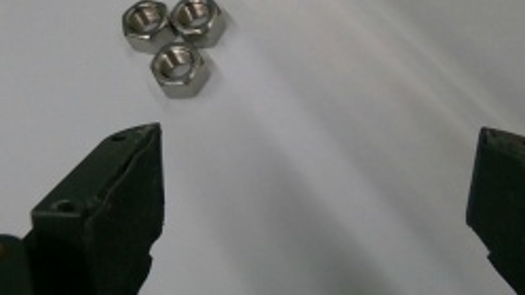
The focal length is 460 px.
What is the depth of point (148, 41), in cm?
20.2
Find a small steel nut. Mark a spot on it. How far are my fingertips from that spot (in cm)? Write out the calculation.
Where the fingertips would meet: at (307, 144), depth ~ 11.2 cm
Small steel nut: at (148, 32), depth ~ 20.2 cm
Ahead = object depth - fingertip depth = 20.2 - 11.2 = 9.0 cm
Right of the fingertips ~ -6.3 cm
Down from the fingertips ~ -4.4 cm
Distance = sqrt(ahead**2 + right**2 + down**2) = sqrt(9.0**2 + (-6.3)**2 + (-4.4)**2) = 11.8 cm
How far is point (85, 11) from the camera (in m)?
0.224
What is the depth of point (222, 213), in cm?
17.0
